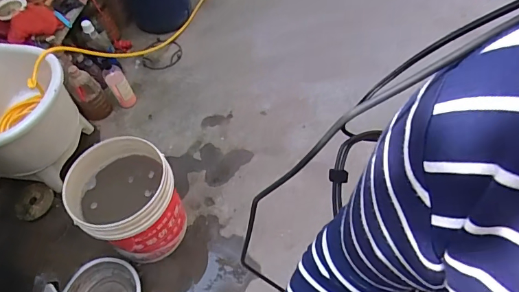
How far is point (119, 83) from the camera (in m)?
1.738
